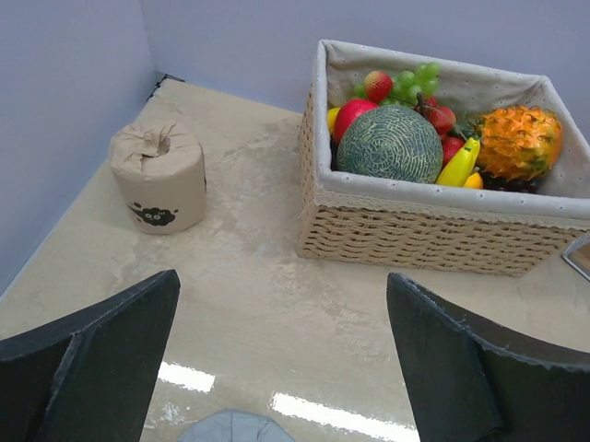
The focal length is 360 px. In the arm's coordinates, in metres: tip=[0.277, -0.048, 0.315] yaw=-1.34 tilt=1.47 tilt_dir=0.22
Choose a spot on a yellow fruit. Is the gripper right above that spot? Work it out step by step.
Yellow fruit: at (521, 137)
Spot straight below the gripper: (249, 405)
Gap right in the image ≈ 0.310 m
Gap up in the image ≈ 0.285 m
Image right, in the arm's axes = (cos(yaw), sin(yaw)) = (cos(-1.34), sin(-1.34)) = (0.229, -0.973)
Image up, in the arm's axes = (-sin(yaw), cos(yaw)) = (0.973, 0.229)
Move = gap right × image right + gap up × image up = 0.310 × (0.229, -0.973) + 0.285 × (0.973, 0.229) = (0.348, -0.236) m
New position = tip + move = (0.277, -0.048) + (0.348, -0.236) = (0.625, -0.284) m
Length of the move = √(0.348² + (-0.236)²) = 0.420 m
Lined up (within 0.02 m)? 0.420 ≥ 0.02, so no
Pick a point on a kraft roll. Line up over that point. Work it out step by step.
Kraft roll: at (157, 158)
Spot straight below the gripper: (249, 405)
Gap right in the image ≈ -0.130 m
Gap up in the image ≈ 0.236 m
Image right, in the arm's axes = (cos(yaw), sin(yaw)) = (cos(-1.34), sin(-1.34)) = (0.229, -0.973)
Image up, in the arm's axes = (-sin(yaw), cos(yaw)) = (0.973, 0.229)
Move = gap right × image right + gap up × image up = -0.130 × (0.229, -0.973) + 0.236 × (0.973, 0.229) = (0.200, 0.181) m
New position = tip + move = (0.277, -0.048) + (0.200, 0.181) = (0.477, 0.133) m
Length of the move = √(0.200² + 0.181²) = 0.270 m
Lined up already (within 0.02 m)? 0.270 ≥ 0.02, so no
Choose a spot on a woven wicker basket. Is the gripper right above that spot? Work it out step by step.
Woven wicker basket: at (355, 226)
Spot straight below the gripper: (249, 405)
Gap right in the image ≈ 0.107 m
Gap up in the image ≈ 0.182 m
Image right, in the arm's axes = (cos(yaw), sin(yaw)) = (cos(-1.34), sin(-1.34)) = (0.229, -0.973)
Image up, in the arm's axes = (-sin(yaw), cos(yaw)) = (0.973, 0.229)
Move = gap right × image right + gap up × image up = 0.107 × (0.229, -0.973) + 0.182 × (0.973, 0.229) = (0.202, -0.062) m
New position = tip + move = (0.277, -0.048) + (0.202, -0.062) = (0.479, -0.110) m
Length of the move = √(0.202² + (-0.062)²) = 0.211 m
Lined up (within 0.02 m)? 0.211 ≥ 0.02, so no
